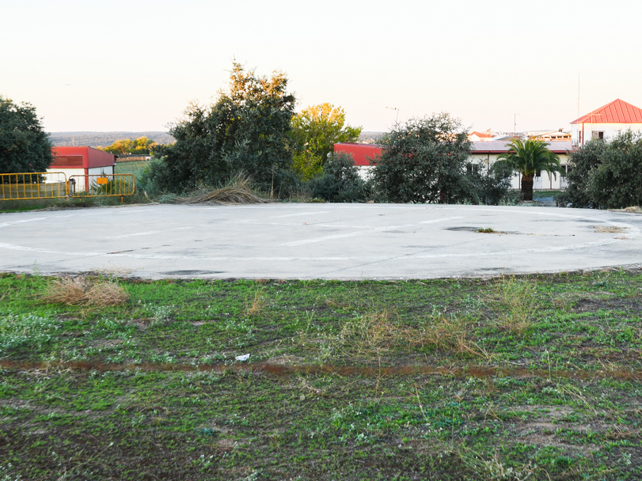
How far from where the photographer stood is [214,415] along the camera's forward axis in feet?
13.4

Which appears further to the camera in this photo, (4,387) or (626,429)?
(4,387)

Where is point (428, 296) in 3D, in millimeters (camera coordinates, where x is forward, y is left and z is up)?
(7552, -1147, -596)

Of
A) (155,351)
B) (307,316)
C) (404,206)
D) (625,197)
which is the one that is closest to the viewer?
(155,351)

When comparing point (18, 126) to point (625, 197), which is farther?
point (625, 197)

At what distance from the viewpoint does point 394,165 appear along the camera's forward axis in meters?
38.6

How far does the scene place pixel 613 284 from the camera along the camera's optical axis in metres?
8.13

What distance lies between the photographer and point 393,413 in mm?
4088

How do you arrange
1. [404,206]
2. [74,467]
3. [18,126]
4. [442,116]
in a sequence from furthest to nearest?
[442,116] > [18,126] > [404,206] > [74,467]

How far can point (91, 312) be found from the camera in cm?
674

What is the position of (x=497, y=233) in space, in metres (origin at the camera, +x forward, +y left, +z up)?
(13.60, -3.38, 0.13)

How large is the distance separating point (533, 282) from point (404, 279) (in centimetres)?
148

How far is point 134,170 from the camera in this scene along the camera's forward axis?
72.9 meters

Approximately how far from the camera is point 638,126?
259 ft

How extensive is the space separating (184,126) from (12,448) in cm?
2929

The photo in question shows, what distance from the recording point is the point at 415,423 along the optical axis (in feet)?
12.9

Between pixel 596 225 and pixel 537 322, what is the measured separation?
384 inches

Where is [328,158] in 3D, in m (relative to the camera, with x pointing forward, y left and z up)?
(41.62, -0.46, 4.81)

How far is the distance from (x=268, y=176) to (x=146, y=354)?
82.2 ft

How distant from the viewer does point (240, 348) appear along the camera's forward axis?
5.53 m

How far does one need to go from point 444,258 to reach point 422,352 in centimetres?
510

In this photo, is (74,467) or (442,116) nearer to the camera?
(74,467)

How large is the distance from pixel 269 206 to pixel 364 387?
18172 millimetres
